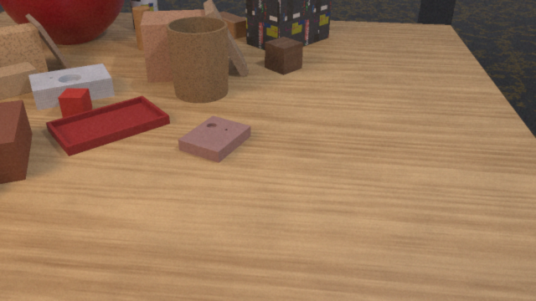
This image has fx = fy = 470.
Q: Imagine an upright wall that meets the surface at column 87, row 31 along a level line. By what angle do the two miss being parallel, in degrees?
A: 44
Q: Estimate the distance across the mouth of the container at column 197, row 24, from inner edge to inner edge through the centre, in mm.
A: 78
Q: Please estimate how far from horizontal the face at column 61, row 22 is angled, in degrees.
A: 64
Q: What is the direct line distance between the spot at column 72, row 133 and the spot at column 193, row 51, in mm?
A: 188
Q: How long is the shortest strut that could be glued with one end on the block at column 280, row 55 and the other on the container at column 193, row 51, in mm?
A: 96
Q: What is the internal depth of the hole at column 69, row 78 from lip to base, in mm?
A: 10
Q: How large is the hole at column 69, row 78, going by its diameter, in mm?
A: 32
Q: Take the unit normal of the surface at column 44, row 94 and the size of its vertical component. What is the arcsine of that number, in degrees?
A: 0
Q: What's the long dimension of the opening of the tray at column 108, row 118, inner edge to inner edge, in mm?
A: 125
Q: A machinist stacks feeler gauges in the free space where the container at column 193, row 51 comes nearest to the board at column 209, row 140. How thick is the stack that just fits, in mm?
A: 70
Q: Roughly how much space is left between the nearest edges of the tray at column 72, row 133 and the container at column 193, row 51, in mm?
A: 47
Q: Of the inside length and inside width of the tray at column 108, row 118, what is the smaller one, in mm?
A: 70
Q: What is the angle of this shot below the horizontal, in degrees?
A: 31
